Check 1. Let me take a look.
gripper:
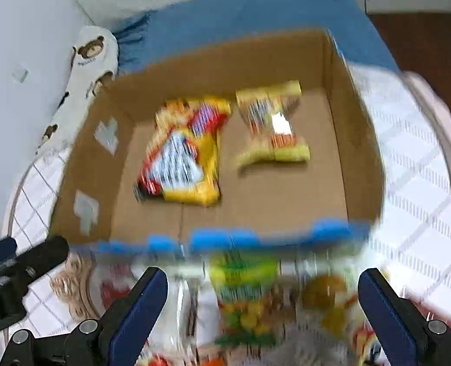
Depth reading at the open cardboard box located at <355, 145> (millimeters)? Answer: 235 mm
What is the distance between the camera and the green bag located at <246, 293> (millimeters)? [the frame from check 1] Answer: 268 mm
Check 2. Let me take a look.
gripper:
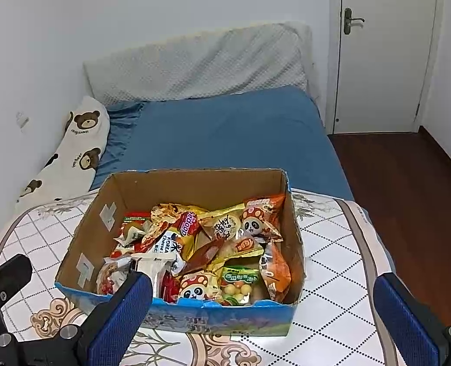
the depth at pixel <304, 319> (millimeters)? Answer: 338 mm
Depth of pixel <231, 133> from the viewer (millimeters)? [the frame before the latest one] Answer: 367 mm
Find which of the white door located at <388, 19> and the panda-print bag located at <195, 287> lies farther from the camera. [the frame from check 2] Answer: the white door
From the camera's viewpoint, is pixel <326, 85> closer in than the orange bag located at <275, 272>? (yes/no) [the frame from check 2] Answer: no
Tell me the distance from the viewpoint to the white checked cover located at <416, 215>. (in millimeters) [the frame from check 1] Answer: 239 mm
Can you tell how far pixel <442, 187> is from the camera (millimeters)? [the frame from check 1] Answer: 242 mm
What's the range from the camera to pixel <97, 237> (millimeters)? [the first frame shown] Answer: 330 mm
